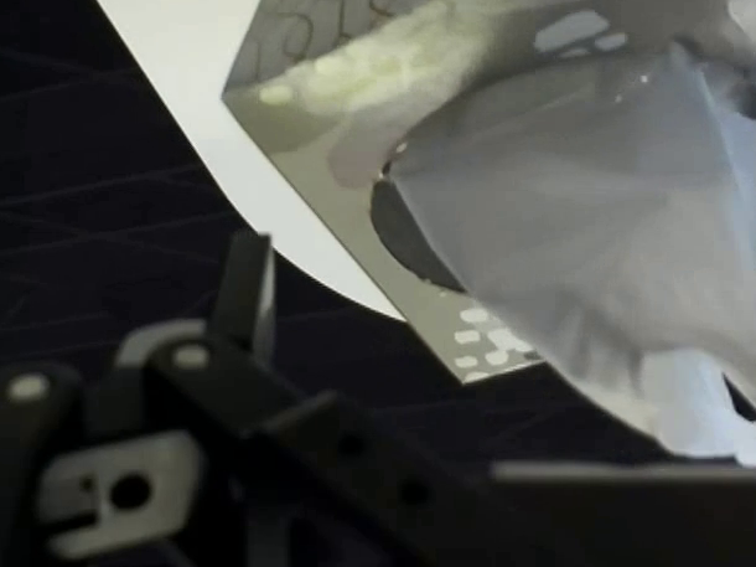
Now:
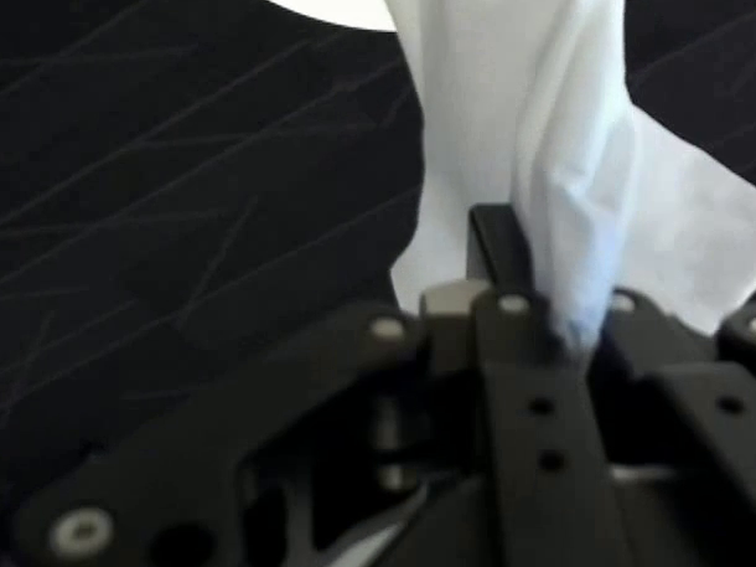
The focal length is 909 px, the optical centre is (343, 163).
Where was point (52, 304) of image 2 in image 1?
[28, 292]
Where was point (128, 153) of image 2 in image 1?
[145, 180]
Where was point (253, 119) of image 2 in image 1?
hidden
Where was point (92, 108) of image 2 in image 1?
[124, 130]
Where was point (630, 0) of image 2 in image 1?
hidden
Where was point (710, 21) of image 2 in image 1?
hidden
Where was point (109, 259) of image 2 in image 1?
[96, 270]
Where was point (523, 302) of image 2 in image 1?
on the gripper
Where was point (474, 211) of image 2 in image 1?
moved
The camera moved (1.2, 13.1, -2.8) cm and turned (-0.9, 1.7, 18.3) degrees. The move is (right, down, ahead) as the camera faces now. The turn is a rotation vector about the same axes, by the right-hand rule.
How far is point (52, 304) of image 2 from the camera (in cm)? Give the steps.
Same point in image 1: (28, 292)
Lens distortion: small
Without the rotation = (28, 292) rotated by (0.9, -1.7, -18.3) degrees = (54, 376)
Shift in y = 376 - 304 = 72 px
Pixels from centre = 376 - 163 = 213 px
Depth = (focal length × move down - pixels from centre × move ahead) / shift = (909 × 13.1 - 213 × (-2.8)) / 72 = (11907.9 - (-596.4)) / 72 = 12504.3 / 72 = 173.7 cm
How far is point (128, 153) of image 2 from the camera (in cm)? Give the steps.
Same point in image 1: (145, 180)
Lens distortion: small
Without the rotation = (145, 180) rotated by (0.9, -1.7, -18.3) degrees = (130, 232)
Shift in y = 232 - 153 = 79 px
Pixels from centre = 232 - 163 = 69 px
Depth = (focal length × move down - pixels from centre × move ahead) / shift = (909 × 13.1 - 69 × (-2.8)) / 79 = (11907.9 - (-193.2)) / 79 = 12101.1 / 79 = 153.2 cm
